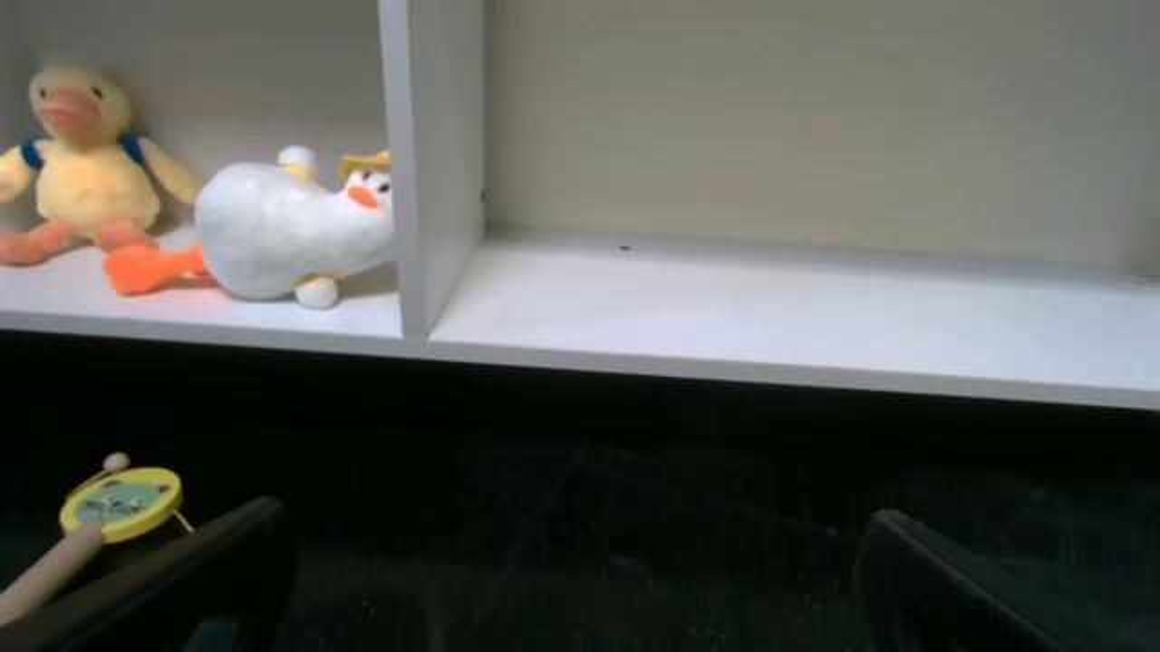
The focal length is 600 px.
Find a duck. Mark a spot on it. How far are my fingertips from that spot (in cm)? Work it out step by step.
Where the fingertips would meet: pixel (578, 514), depth ≈ 9.9 cm
Duck: pixel (95, 162), depth ≈ 37.8 cm
Ahead = object depth - fingertip depth = 37.8 - 9.9 = 27.9 cm
Right of the fingertips ≈ -31.0 cm
Down from the fingertips ≈ -14.0 cm
Total distance = √(ahead² + right² + down²) = √(27.9² + (-31.0)² + (-14.0)²) = 44.0 cm
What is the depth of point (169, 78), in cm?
41.7
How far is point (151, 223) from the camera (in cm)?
40.9
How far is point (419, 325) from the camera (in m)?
0.309
